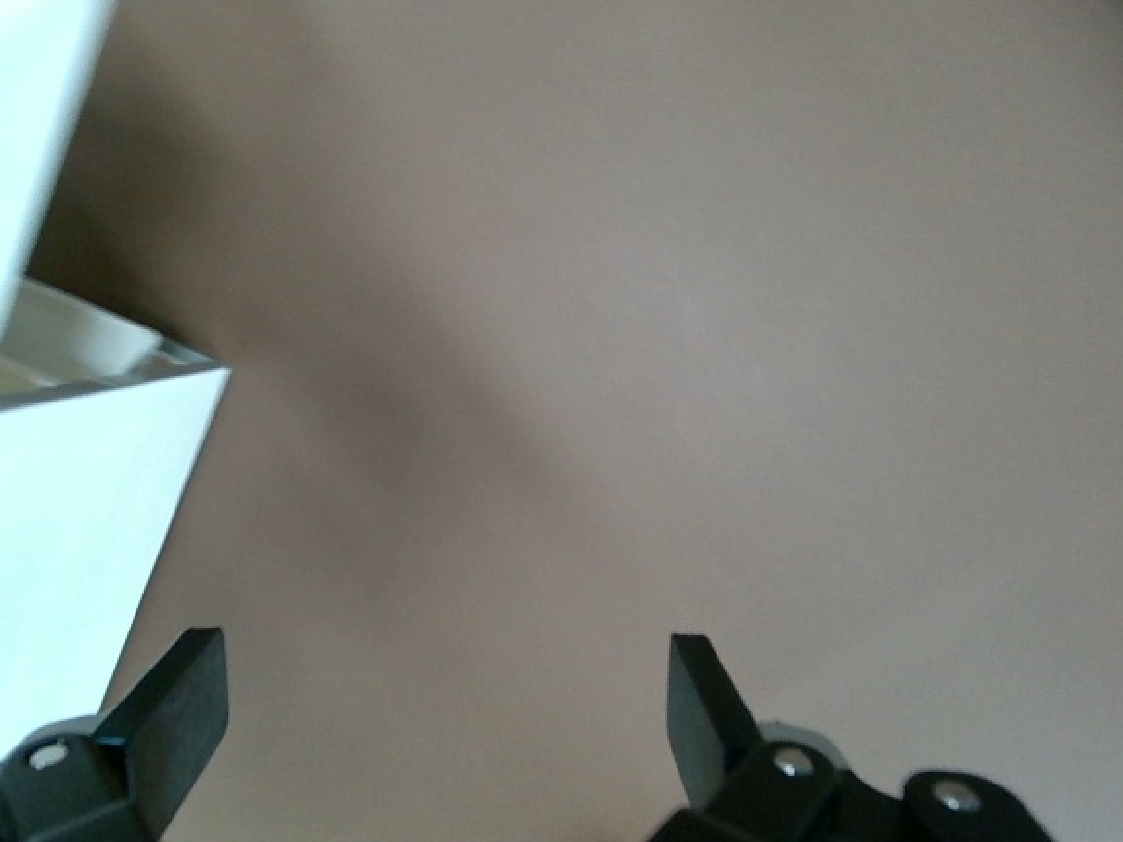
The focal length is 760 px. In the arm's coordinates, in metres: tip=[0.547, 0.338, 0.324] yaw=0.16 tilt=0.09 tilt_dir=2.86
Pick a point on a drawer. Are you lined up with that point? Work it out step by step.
Drawer: pixel (10, 531)
Where the gripper would land: (524, 429)
Offset right in the picture ≈ -0.224 m
Offset up in the picture ≈ -0.020 m
Picture right, in the arm's axes = (cos(yaw), sin(yaw)) = (cos(0.16), sin(0.16)) = (0.987, 0.159)
Picture up, in the arm's axes = (-sin(yaw), cos(yaw)) = (-0.159, 0.987)
Move = offset right × picture right + offset up × picture up = -0.224 × (0.987, 0.159) + (-0.020) × (-0.159, 0.987) = (-0.218, -0.055) m
New position = tip + move = (0.547, 0.338) + (-0.218, -0.055) = (0.329, 0.283) m
Distance to move = √((-0.218)² + (-0.055)²) = 0.225 m
Lined up (within 0.02 m)? 0.225 ≥ 0.02, so no
